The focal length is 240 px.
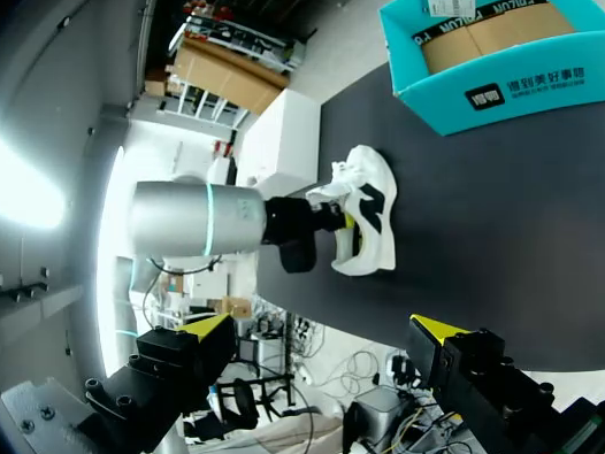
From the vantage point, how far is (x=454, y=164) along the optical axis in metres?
0.36

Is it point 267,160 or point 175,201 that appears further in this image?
point 267,160

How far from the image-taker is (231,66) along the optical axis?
2838mm

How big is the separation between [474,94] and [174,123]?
5730mm

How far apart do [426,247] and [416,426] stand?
1.05 meters

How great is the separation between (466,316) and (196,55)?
3.80 m

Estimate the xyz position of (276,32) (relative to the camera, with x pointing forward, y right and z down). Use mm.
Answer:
(2892, -478, -3023)

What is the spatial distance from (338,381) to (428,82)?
1.83 metres

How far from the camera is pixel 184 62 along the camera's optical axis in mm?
2647

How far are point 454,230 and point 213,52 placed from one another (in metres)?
3.68

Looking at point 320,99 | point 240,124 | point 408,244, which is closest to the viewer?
point 408,244

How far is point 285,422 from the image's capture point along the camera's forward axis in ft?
3.50

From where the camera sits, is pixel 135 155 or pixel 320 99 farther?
pixel 135 155

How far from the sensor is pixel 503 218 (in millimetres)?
281

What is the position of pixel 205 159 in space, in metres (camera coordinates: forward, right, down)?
(5.119, -2.236, -1.545)

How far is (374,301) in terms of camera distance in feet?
1.58

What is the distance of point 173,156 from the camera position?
4.64 m

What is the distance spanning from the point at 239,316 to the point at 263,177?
8.375 ft

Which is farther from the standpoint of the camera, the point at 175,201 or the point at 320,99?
the point at 320,99

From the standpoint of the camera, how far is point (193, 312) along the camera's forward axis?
4.29 metres

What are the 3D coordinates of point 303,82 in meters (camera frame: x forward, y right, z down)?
(2.814, -0.028, -1.911)

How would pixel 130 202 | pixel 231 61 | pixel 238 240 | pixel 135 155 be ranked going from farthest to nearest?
1. pixel 135 155
2. pixel 231 61
3. pixel 238 240
4. pixel 130 202

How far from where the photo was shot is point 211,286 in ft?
12.44
